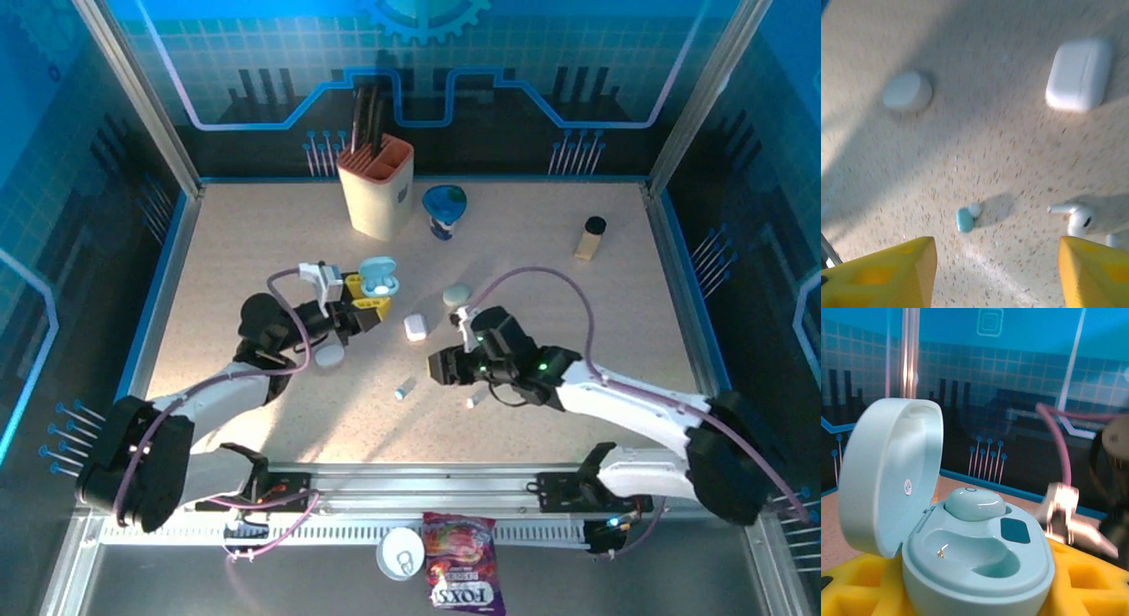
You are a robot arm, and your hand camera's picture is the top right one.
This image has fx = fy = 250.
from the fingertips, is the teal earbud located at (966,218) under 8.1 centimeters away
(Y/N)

N

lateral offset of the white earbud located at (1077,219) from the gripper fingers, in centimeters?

6 to the right

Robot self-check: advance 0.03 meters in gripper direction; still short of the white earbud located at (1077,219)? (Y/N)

Y

